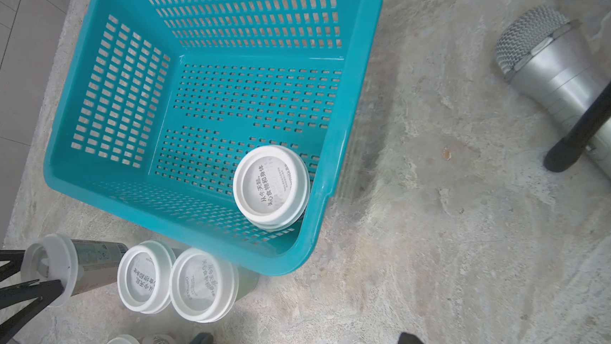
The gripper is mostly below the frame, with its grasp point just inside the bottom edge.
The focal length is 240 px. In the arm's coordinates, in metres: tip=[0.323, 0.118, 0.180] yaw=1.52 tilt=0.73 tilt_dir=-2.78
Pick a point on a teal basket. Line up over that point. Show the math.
Teal basket: pixel (328, 166)
Where the gripper would land: (360, 289)
Error right in the picture ≈ -0.006 m
Error up in the picture ≈ 0.090 m
Picture right, in the arm's axes = (cos(yaw), sin(yaw)) = (cos(1.52), sin(1.52)) = (0.051, 0.999)
Picture up, in the arm's axes = (-sin(yaw), cos(yaw)) = (-0.999, 0.051)
Move = error right * picture right + error up * picture up = -0.006 * (0.051, 0.999) + 0.090 * (-0.999, 0.051) = (-0.090, -0.001) m
Target = tip + move = (0.323, 0.118) + (-0.090, -0.001) = (0.233, 0.117) m
Length of the move = sqrt((-0.090)^2 + (-0.001)^2) = 0.090 m
Lined up before the move (within 0.02 m)? 0.090 >= 0.02, so no
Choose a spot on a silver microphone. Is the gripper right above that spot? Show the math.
Silver microphone: pixel (564, 79)
Where the gripper would land: (360, 289)
Error right in the picture ≈ 0.166 m
Error up in the picture ≈ 0.160 m
Picture right, in the arm's axes = (cos(yaw), sin(yaw)) = (cos(1.52), sin(1.52)) = (0.051, 0.999)
Picture up, in the arm's axes = (-sin(yaw), cos(yaw)) = (-0.999, 0.051)
Move = error right * picture right + error up * picture up = 0.166 * (0.051, 0.999) + 0.160 * (-0.999, 0.051) = (-0.151, 0.174) m
Target = tip + move = (0.323, 0.118) + (-0.151, 0.174) = (0.172, 0.292) m
Length of the move = sqrt((-0.151)^2 + 0.174^2) = 0.230 m
Lined up (within 0.02 m)? 0.230 >= 0.02, so no
